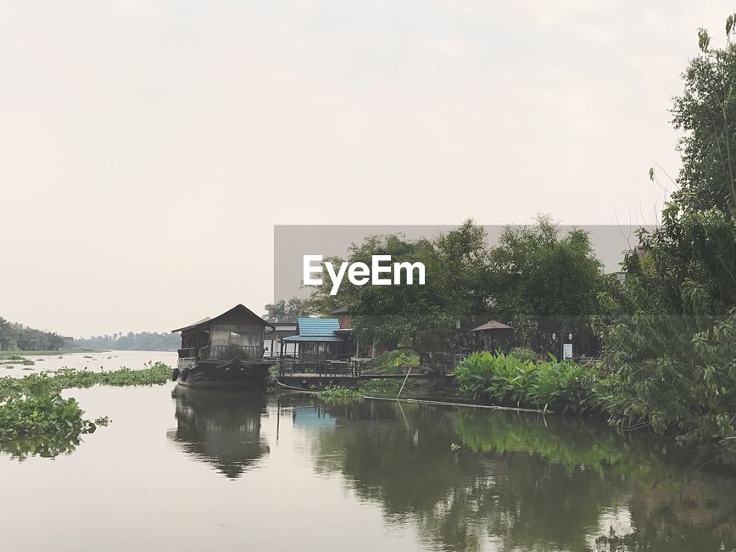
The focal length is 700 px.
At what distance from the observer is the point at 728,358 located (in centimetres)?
1247

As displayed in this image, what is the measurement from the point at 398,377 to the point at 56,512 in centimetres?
2756

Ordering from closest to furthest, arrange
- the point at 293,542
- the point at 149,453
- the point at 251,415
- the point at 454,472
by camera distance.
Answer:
the point at 293,542
the point at 454,472
the point at 149,453
the point at 251,415

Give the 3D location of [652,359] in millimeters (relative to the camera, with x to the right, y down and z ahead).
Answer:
(6135, 1799, 14509)

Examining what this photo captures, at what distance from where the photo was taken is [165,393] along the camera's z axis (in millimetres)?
39182

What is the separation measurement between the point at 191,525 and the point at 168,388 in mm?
34073

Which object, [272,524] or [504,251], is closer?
[272,524]

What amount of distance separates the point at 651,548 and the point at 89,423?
17800mm

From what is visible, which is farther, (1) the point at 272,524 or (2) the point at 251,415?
(2) the point at 251,415

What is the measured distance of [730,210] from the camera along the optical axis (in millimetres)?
15651

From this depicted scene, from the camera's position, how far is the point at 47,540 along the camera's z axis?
10254 millimetres

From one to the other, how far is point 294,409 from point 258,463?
43.4ft

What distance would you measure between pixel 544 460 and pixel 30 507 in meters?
10.8

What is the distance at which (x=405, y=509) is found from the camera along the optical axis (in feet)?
39.2

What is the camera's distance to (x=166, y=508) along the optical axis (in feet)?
39.8

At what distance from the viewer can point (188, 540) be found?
33.3 feet

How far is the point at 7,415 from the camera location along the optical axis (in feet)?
66.7

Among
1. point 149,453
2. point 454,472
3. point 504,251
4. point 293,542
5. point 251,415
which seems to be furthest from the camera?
point 504,251

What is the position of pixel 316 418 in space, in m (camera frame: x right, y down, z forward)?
(-1.89, 5.38, 26.67)

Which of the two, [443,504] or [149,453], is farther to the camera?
[149,453]

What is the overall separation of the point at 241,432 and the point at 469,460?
29.0 ft

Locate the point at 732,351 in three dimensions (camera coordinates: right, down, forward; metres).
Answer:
(6.83, 1.42, 12.47)

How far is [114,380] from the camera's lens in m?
45.3
